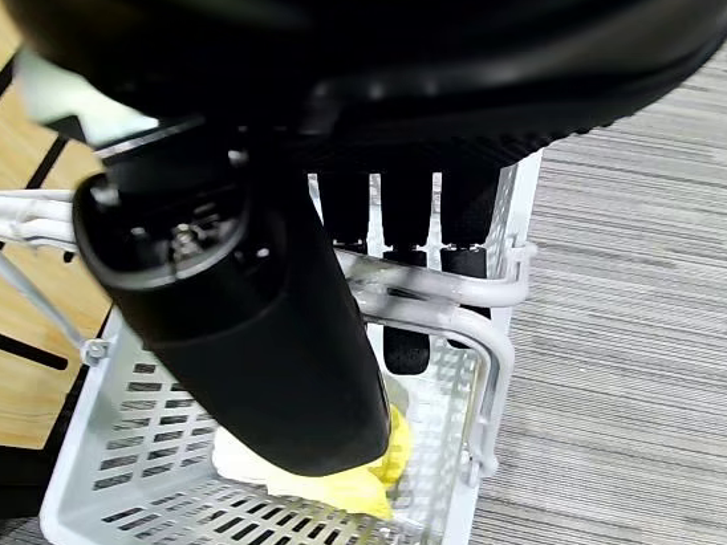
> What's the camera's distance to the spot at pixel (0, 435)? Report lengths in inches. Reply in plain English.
From where the picture was taken, the spot at pixel (0, 435) is about 18.6 in away.
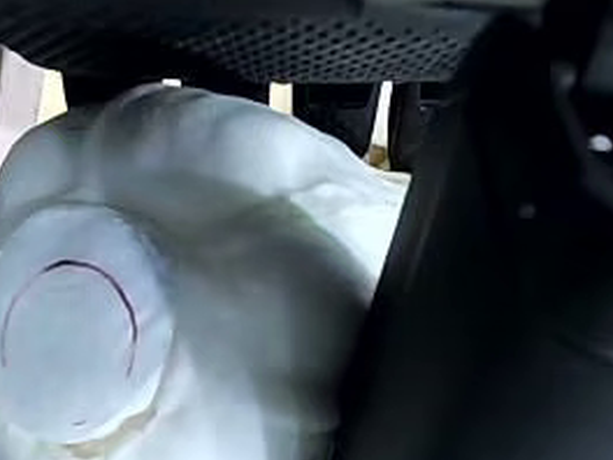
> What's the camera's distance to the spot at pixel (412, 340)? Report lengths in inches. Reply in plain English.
From where the picture was taken, the spot at pixel (412, 340) is about 2.5 in away.
